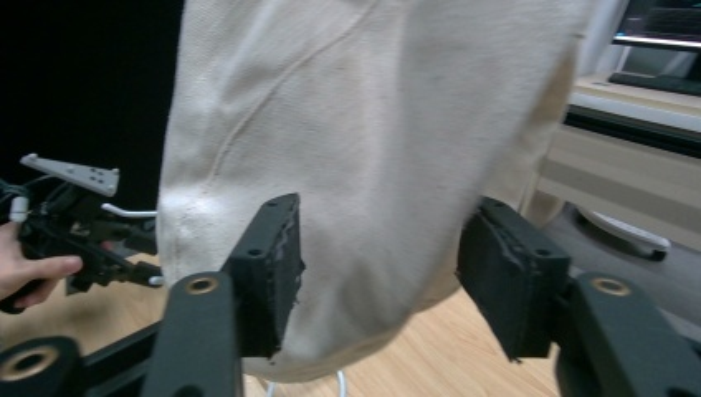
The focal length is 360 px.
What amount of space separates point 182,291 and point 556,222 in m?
2.26

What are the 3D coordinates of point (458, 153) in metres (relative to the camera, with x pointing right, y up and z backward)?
(0.029, 0.012, -0.096)

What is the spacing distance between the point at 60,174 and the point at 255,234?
1.133ft

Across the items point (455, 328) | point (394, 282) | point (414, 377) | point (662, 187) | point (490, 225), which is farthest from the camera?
point (662, 187)

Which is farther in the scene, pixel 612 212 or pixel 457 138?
pixel 612 212

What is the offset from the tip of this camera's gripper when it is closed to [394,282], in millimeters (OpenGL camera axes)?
(6, -21, -5)

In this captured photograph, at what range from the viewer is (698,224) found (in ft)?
3.52

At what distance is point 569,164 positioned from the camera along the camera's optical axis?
4.170 ft

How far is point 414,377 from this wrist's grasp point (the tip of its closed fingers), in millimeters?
323

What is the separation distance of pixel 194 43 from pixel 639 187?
1.40m

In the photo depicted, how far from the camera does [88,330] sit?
0.40 meters

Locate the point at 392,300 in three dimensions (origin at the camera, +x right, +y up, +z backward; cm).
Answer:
(1.5, -3.7, -12.9)

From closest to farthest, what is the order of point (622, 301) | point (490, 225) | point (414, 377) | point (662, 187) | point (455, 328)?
point (622, 301) → point (490, 225) → point (414, 377) → point (455, 328) → point (662, 187)

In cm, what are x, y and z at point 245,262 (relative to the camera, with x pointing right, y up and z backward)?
(-2.1, -1.3, -7.2)

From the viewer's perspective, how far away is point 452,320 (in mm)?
446

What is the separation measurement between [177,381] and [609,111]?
4.726ft

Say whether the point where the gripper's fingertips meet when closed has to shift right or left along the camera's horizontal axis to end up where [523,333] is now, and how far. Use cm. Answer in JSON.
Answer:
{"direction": "right", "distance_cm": 2.6}

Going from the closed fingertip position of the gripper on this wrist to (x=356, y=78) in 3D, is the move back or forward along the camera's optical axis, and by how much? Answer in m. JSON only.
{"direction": "forward", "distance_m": 0.025}

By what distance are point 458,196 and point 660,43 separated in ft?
5.80

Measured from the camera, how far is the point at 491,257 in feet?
0.27

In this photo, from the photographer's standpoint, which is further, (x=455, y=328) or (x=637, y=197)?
(x=637, y=197)

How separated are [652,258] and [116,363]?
2.28m

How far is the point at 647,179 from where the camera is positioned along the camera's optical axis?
112.6 cm

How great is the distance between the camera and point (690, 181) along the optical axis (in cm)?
105.2

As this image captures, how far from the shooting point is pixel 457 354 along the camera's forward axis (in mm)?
402

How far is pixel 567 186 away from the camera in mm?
1299
